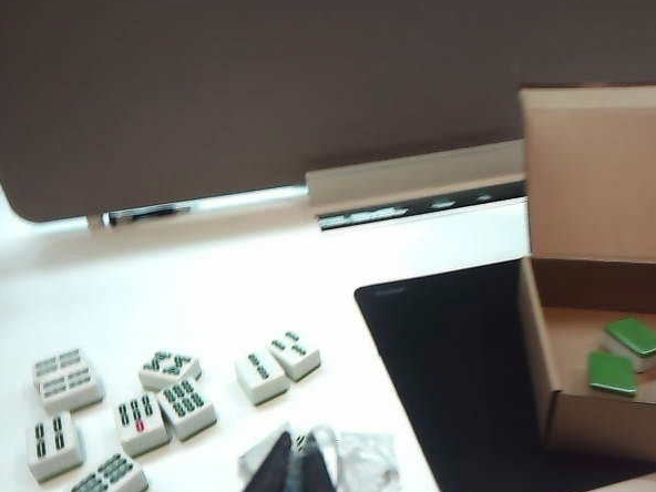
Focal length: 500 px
For the box seen at (603,428) and the spot at (166,190), which is farther from the camera?
Answer:
spot at (166,190)
What's the distance to the spot at (165,307) from the camera position? Report lengths in cm. Just the number.
Answer:
59.5
Compute the depth of the spot at (135,429) in camera coordinates. Report lengths in cm. Just the number.
Answer:
40.1
